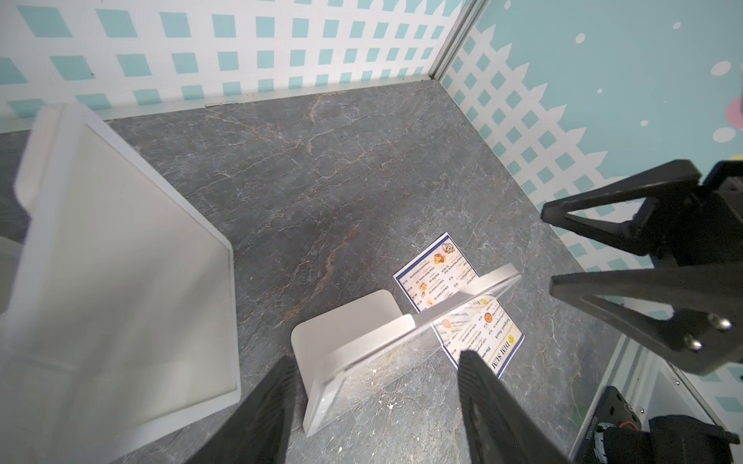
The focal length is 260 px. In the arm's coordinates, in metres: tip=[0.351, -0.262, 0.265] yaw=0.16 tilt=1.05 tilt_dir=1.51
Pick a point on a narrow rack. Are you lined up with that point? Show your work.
Narrow rack: pixel (361, 345)
Going straight down, the gripper lands at: (341, 377)
Error right in the image ≈ 0.009 m
Error up in the image ≈ 0.015 m
Image right, in the arm's axes = (cos(yaw), sin(yaw)) = (cos(0.16), sin(0.16)) = (0.987, 0.159)
Image up, in the arm's axes = (-sin(yaw), cos(yaw)) = (-0.159, 0.987)
Move = error right × image right + error up × image up = 0.009 × (0.987, 0.159) + 0.015 × (-0.159, 0.987) = (0.006, 0.016) m
Goal = tip + move = (0.351, -0.262) + (0.006, 0.016) = (0.357, -0.246) m
Distance to move = √(0.006² + 0.016²) = 0.017 m
Lined up (within 0.02 m)? 0.017 < 0.02, so yes
